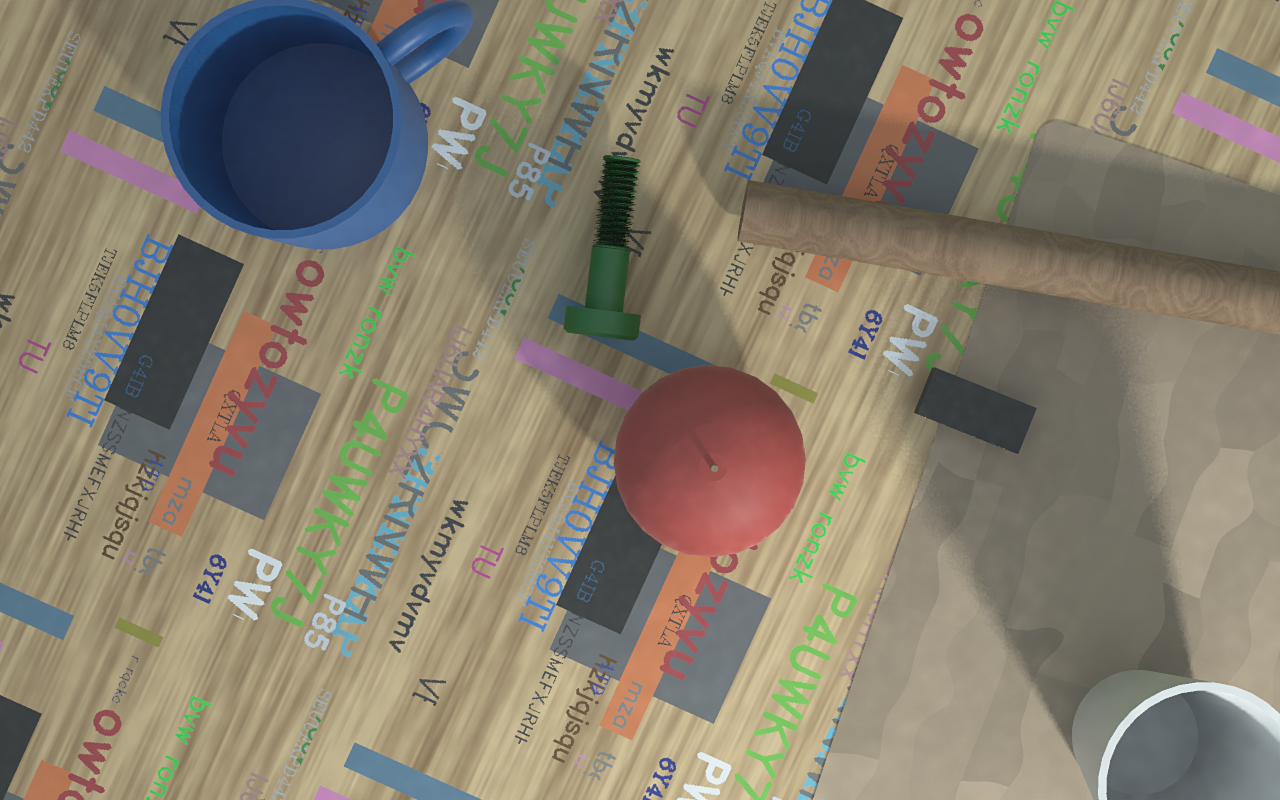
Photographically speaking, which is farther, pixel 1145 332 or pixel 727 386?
pixel 1145 332

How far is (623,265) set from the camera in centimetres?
78.8

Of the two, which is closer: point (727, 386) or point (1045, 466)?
point (727, 386)

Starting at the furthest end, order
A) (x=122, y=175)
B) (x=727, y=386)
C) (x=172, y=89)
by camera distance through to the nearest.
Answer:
(x=122, y=175) → (x=727, y=386) → (x=172, y=89)

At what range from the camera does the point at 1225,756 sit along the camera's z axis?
0.786 meters

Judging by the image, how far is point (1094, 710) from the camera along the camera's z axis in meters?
0.779

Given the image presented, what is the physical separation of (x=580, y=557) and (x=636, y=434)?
0.265ft

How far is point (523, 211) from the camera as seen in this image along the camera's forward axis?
0.807 meters

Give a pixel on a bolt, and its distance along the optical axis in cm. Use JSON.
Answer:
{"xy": [609, 259], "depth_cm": 78.5}

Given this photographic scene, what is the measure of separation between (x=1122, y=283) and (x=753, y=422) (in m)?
0.163

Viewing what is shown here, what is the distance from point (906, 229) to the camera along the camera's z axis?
78.2 centimetres

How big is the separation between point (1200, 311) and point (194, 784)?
453 millimetres

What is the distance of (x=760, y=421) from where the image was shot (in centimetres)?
74.8

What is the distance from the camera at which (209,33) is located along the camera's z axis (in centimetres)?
70.9

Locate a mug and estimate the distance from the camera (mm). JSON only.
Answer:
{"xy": [304, 118], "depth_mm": 801}

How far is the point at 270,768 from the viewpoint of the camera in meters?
0.814

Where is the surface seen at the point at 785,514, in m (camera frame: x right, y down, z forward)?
(0.056, 0.044, 0.764)

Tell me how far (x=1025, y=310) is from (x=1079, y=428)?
54 mm

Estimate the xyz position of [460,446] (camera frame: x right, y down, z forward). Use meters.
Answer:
(-0.074, 0.019, 0.810)
